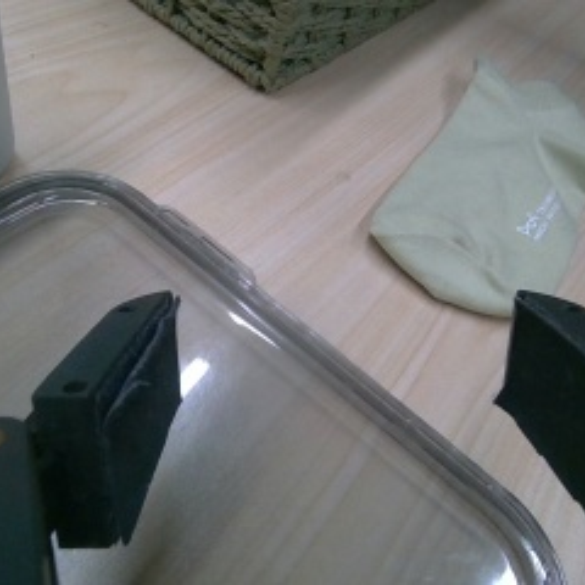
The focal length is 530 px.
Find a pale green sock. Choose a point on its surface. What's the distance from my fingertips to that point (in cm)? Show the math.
Where the fingertips would meet: pixel (338, 327), depth ≈ 11.4 cm
Pale green sock: pixel (476, 215), depth ≈ 21.8 cm
Forward = object depth − fingertip depth = 21.8 − 11.4 = 10.4 cm
Right of the fingertips ≈ 6.6 cm
Down from the fingertips ≈ -3.9 cm
Straight-line distance = √(forward² + right² + down²) = √(10.4² + 6.6² + (-3.9)²) = 12.9 cm
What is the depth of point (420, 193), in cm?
21.6
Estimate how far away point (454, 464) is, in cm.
15.4
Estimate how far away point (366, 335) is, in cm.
17.5
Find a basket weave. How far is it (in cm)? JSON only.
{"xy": [271, 40], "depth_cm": 21.1}
